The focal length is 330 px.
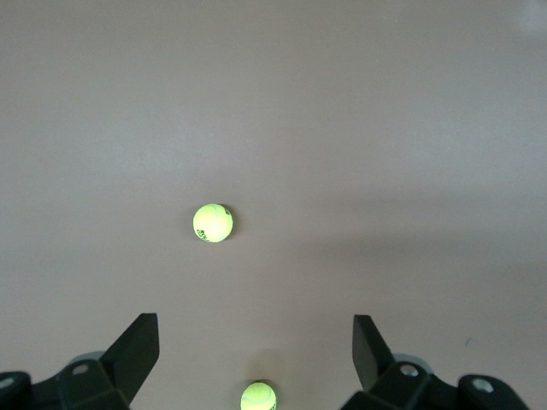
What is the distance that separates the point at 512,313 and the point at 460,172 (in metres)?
0.296

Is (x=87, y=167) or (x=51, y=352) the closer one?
(x=87, y=167)

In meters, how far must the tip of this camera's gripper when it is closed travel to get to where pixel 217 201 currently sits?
0.467

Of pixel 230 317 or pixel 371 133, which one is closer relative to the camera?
pixel 371 133

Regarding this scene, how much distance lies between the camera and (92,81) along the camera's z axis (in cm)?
58.9

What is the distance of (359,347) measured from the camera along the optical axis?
0.151 meters

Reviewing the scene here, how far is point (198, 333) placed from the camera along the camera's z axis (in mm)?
645

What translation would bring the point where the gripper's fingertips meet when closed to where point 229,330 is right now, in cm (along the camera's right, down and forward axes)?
(-8.1, 17.5, 48.0)

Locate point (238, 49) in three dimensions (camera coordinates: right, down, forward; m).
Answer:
(-0.067, -0.282, 0.583)

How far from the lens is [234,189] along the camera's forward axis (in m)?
0.612

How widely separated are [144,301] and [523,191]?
2.446ft

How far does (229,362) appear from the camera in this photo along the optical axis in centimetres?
65.3

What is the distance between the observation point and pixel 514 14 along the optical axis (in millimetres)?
576

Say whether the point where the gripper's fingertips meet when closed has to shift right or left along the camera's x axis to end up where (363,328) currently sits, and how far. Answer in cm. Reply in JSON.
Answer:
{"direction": "right", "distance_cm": 4.8}

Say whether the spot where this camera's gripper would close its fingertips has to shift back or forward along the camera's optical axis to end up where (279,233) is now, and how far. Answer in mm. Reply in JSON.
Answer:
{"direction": "forward", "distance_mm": 457}

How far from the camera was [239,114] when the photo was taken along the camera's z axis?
1.955 feet

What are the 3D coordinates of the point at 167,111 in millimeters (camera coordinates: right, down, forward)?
(-195, -175, 595)

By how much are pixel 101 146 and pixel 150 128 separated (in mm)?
98

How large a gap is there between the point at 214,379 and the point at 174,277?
8.82 inches

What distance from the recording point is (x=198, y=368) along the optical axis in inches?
25.78

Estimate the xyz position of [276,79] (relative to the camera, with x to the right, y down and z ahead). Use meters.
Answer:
(0.001, -0.231, 0.589)

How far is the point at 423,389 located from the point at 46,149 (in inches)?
27.81

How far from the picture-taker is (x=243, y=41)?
1.907ft

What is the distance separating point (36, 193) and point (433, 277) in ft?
2.512

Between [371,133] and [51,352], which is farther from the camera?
[51,352]
